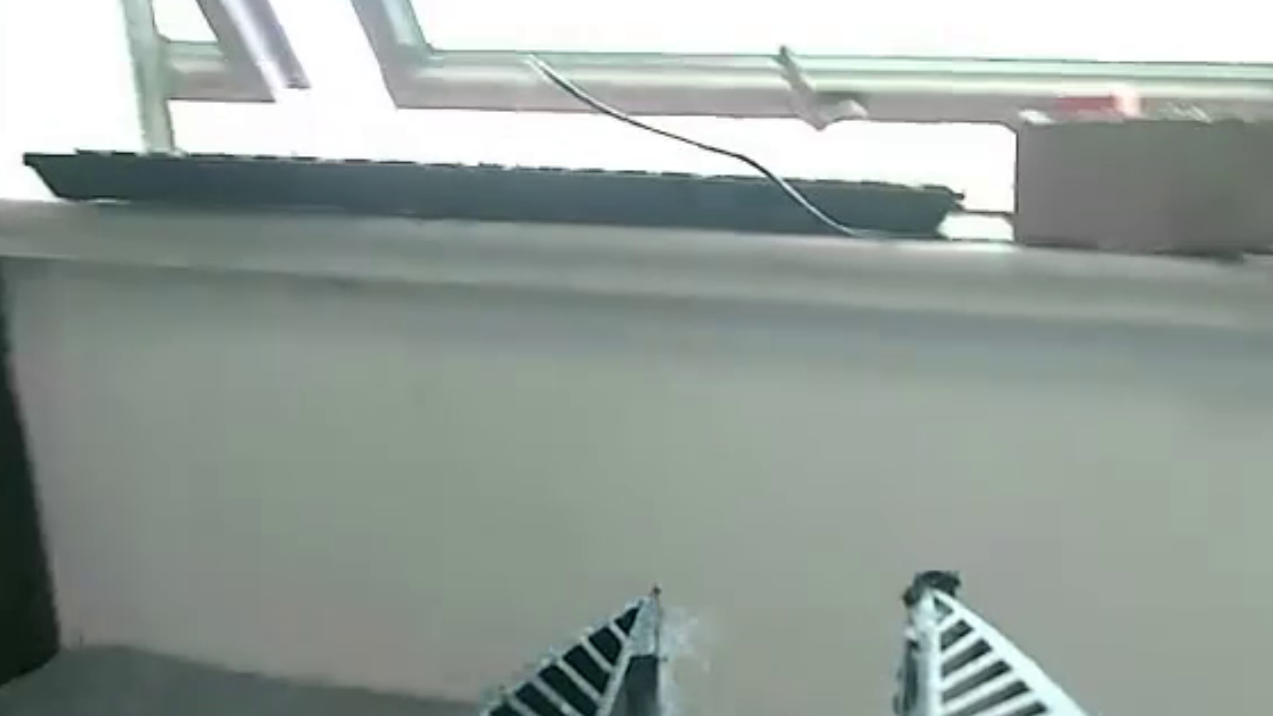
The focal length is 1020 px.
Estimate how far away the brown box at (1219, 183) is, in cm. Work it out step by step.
Real span ≈ 5.4 cm
Edge pixels: (1219, 121), (1219, 255)
Apparent span = 255 − 121 = 134 px
Distance = focal length × real span / apparent span = 1020 × 5.4 / 134 = 41.1 cm
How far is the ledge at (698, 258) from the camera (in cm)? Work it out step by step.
Real span ≈ 3.3 cm
Edge pixels: (696, 299), (700, 233)
Apparent span = √((700 − 696)² + (299 − 233)²) = 66 px
Distance = focal length × real span / apparent span = 1020 × 3.3 / 66 = 51.0 cm
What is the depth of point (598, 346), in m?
0.507
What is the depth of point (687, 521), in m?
0.530
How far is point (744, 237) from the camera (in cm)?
46.7
